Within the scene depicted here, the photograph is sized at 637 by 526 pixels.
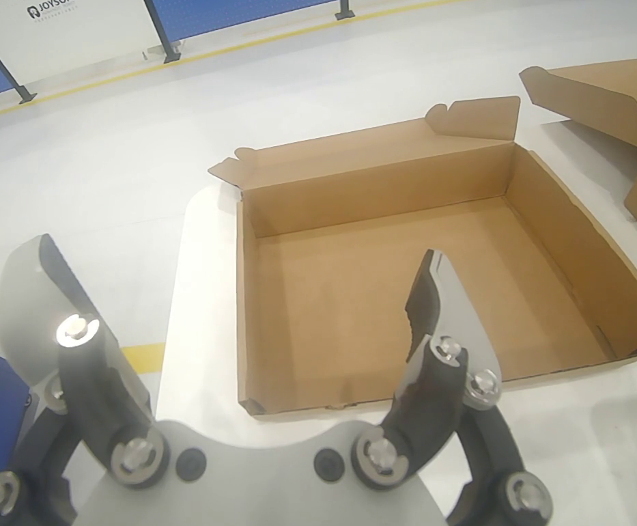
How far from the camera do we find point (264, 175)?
427mm

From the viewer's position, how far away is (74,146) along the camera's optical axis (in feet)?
6.454

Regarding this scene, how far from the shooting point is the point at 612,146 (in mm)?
455

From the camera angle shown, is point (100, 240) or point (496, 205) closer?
point (496, 205)

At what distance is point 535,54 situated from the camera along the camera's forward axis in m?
1.959

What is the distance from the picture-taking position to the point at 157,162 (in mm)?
1760

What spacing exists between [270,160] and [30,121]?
10.096ft

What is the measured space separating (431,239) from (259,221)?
7.80 inches

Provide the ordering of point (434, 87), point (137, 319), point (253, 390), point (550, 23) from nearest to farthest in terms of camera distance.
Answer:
point (253, 390) → point (137, 319) → point (434, 87) → point (550, 23)

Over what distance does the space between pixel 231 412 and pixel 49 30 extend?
3.540 metres

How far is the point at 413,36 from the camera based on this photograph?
7.432ft

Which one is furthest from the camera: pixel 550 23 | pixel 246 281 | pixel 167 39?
pixel 167 39

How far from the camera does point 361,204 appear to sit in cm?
39.7

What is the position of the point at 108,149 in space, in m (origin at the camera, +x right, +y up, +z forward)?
(-1.370, 0.737, 1.893)

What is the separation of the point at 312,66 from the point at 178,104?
3.247 feet

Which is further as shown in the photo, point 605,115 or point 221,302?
point 605,115

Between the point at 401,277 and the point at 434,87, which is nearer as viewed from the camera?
the point at 401,277

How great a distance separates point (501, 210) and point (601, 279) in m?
0.127

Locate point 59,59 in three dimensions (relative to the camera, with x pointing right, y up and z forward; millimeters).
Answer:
(-2303, 1824, 2391)

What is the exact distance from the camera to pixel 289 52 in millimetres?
2371

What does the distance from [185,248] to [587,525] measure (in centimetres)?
43.8

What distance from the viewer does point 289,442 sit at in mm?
282

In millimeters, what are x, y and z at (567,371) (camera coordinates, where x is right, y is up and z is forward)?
(204, -89, 297)
